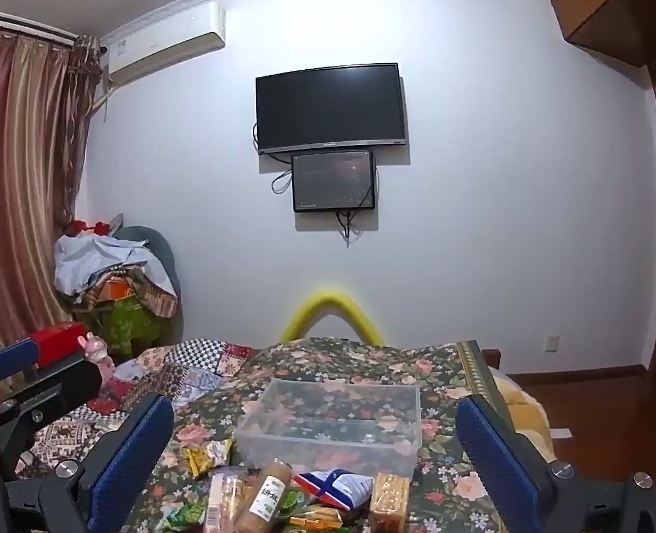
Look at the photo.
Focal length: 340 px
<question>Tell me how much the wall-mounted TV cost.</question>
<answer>Can't tell from the photo.</answer>
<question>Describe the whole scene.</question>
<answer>A robot's grippers reach in from both sides over a surface covered with floral fabric, where a clear plastic container sits behind a row of packaged items. Behind it, two dark screens hang on a pale wall below and to the right of an air conditioner. Striped curtains and a pile of fabric are on the left.</answer>
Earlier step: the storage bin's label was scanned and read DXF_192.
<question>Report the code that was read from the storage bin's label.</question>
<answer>The label's code was DXF_192.</answer>
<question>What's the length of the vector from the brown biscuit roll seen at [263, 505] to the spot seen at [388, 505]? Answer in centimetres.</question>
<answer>13.7</answer>
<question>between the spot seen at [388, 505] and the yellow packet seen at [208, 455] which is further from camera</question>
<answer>yellow packet</answer>
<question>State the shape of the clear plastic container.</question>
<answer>Rectangular, open-topped box.</answer>
